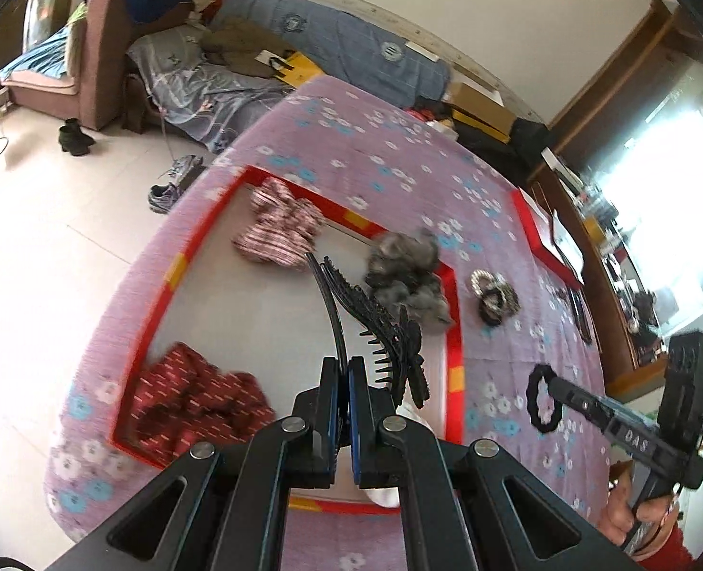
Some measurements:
If you stretched a string from the spot at (435, 322) straight to the spot at (352, 283), how long would it be (centimeters)? 8.8 centimeters
I need the depth offset of the spot at (352, 283) relative to the spot at (292, 305), please. Answer in centimeters. 4.4 centimeters
am i right that the spot at (225, 307) is further from camera than the spot at (561, 98)
Answer yes or no. no
Determine the additional camera distance of the spot at (507, 332) over the spot at (435, 322). Answer in centimeters. 12.1 centimeters
Checking: how far is the spot at (365, 80) from my camera right now (centimeters)? 131.0 centimeters
Taking depth into account, what's the distance between the spot at (292, 305) and the spot at (561, 98) (centimeters)? 214.8 centimeters
Distance of the spot at (365, 80) relative to the spot at (507, 332) (centimeters)? 150.7 centimeters
